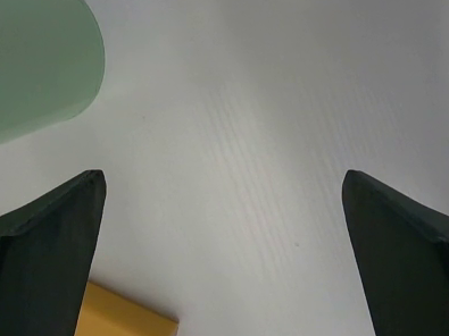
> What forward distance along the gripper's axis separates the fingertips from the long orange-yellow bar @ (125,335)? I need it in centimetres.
about 1.1 cm
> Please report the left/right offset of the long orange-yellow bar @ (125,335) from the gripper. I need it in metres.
left by 0.074 m
